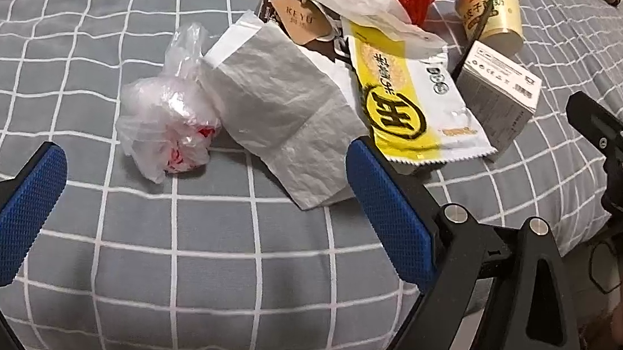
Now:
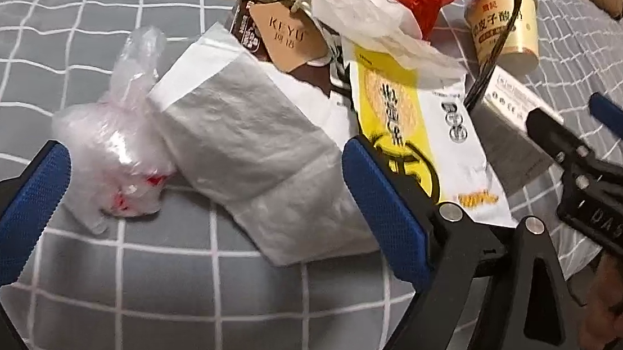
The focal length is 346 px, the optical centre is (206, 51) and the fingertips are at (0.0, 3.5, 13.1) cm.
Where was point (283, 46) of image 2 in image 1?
[297, 27]
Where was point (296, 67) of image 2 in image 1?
[308, 41]
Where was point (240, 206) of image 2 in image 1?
[272, 153]
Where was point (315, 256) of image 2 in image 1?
[335, 196]
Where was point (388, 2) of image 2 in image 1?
out of view
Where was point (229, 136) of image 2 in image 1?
[262, 84]
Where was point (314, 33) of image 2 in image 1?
[320, 17]
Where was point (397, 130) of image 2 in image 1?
[389, 84]
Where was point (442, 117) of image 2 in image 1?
[427, 77]
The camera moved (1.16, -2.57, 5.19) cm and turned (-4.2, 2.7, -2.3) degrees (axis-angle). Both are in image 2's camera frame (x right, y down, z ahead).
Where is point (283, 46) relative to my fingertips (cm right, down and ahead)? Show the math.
Same point in image 1: (297, 27)
Lens distortion: small
Without the rotation = (297, 27) rotated by (4.2, -2.7, 2.3) degrees = (282, 5)
Disparity in y = 5 - 46 = -41 px
Pixels from centre = 5 - 51 = -46 px
Depth = (focal length × move down - pixels from centre × move ahead) / disparity = (346 × (-2.57) - (-46) × 5.19) / (-41) = (-889.22 - (-238.74)) / (-41) = -650.48 / (-41) = 15.9 cm
Right of the camera = (x - centre x) × depth / focal length = (283 - 206) × 15.9 / 346 = 3.5 cm
Down from the camera = (y - centre y) × depth / focal length = (46 - 51) × 15.9 / 346 = -0.2 cm
Offset = (right, down, depth) - fingertips = (3.5, -0.2, 15.9) - (0.0, 3.5, 13.1) = (3.5, -3.7, 2.8) cm
Between the fingers? no
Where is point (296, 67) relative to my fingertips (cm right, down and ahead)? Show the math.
Same point in image 1: (308, 41)
Lens distortion: small
Without the rotation = (308, 41) rotated by (4.2, -2.7, 2.3) degrees = (292, 20)
Disparity in y = 20 - 67 = -47 px
Pixels from centre = 20 - 51 = -31 px
Depth = (focal length × move down - pixels from centre × move ahead) / disparity = (346 × (-2.57) - (-31) × 5.19) / (-47) = (-889.22 - (-160.89)) / (-47) = -728.33 / (-47) = 15.5 cm
Right of the camera = (x - centre x) × depth / focal length = (296 - 206) × 15.5 / 346 = 4.0 cm
Down from the camera = (y - centre y) × depth / focal length = (67 - 51) × 15.5 / 346 = 0.7 cm
Offset = (right, down, depth) - fingertips = (4.0, 0.7, 15.5) - (0.0, 3.5, 13.1) = (4.0, -2.8, 2.4) cm
Between the fingers? no
